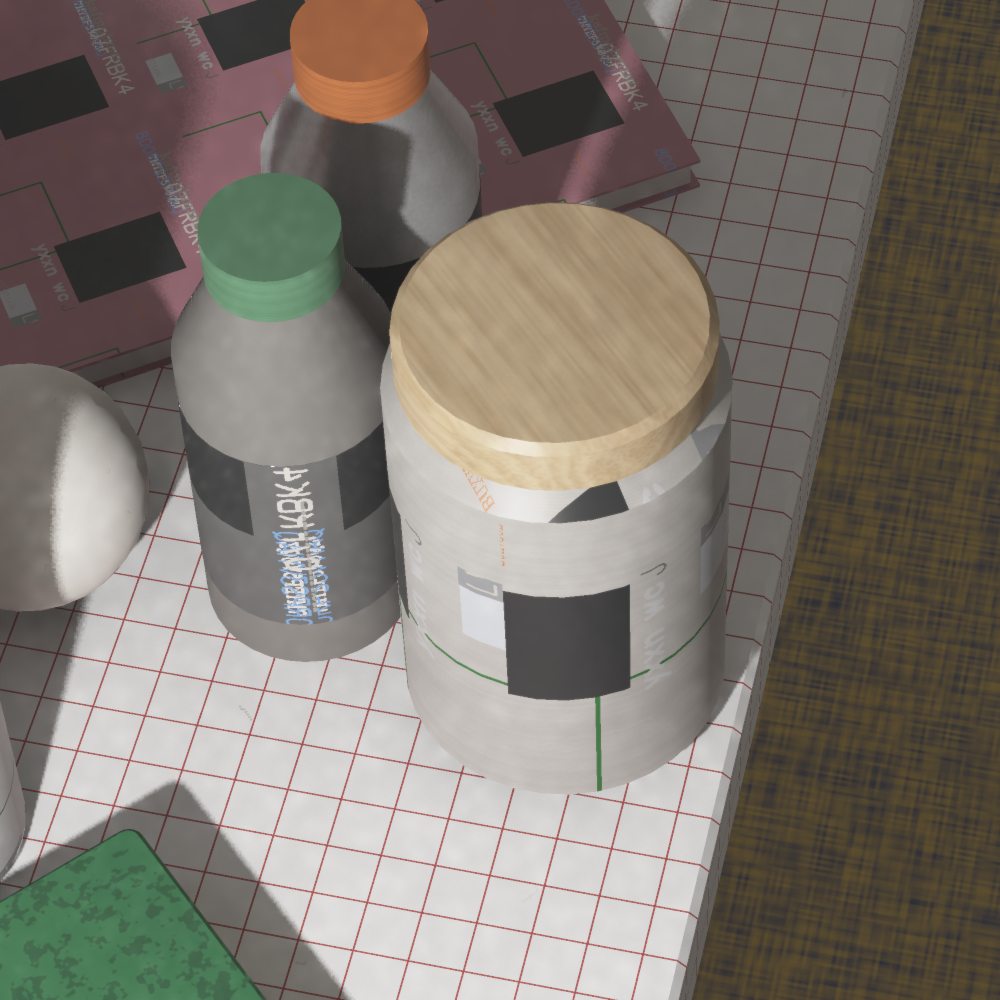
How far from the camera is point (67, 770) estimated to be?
2.836 feet

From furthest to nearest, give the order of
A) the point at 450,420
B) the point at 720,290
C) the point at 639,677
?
the point at 720,290
the point at 639,677
the point at 450,420

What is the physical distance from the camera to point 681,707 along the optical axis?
84.1 centimetres

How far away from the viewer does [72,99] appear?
0.975 m

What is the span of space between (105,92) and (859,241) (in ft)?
0.641

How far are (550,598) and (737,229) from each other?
0.193 meters

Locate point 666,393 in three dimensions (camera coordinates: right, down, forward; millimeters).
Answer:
(33, -21, 762)

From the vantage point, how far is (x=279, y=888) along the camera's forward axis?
844 millimetres

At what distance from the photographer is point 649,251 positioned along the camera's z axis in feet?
2.575

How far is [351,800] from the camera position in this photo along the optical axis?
2.813 feet

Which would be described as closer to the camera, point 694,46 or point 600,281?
point 600,281

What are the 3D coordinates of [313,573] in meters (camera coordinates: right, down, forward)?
(-0.042, 0.016, 0.853)

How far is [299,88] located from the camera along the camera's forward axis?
32.84 inches

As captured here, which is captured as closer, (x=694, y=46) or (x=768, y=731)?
(x=694, y=46)

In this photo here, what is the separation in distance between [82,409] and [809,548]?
935 mm

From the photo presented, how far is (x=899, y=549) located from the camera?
1.763 meters

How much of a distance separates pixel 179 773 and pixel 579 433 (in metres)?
0.157
